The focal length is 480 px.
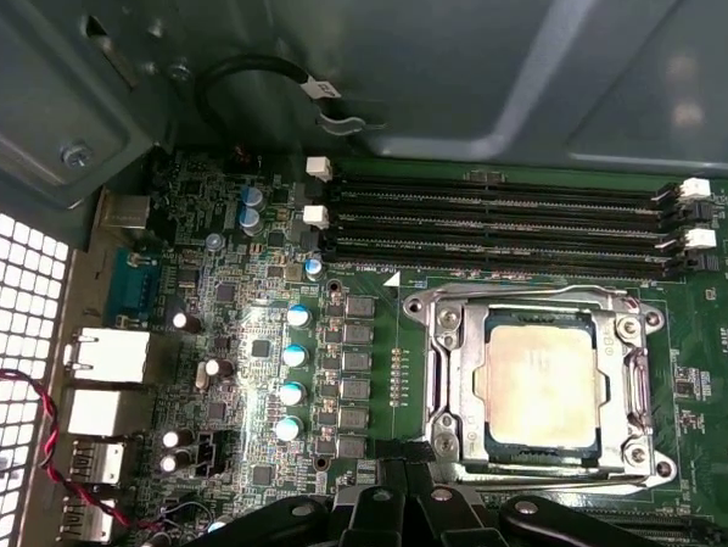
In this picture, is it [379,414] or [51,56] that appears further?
[379,414]

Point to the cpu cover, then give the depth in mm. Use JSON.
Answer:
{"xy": [447, 379], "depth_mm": 178}

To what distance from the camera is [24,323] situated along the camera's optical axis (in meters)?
0.140

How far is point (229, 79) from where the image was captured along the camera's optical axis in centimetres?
15.8

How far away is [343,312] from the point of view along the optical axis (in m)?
0.188

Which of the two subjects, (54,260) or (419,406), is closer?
(54,260)

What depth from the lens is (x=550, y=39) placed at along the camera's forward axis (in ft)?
0.447

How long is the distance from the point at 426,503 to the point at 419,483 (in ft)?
0.044

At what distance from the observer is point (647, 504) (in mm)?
171

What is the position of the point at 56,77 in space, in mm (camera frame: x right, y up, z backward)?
(-73, 47, -115)

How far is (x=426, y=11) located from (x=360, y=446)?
5.57 inches

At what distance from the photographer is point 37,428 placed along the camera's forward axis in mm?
146

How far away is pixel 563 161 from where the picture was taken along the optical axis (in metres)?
0.199

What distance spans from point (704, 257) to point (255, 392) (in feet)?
0.574

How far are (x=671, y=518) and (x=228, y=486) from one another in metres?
0.160

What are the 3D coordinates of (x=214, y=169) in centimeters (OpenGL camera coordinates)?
(-6.3, 4.4, -20.4)

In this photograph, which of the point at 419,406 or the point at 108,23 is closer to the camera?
the point at 108,23

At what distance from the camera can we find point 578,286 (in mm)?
188
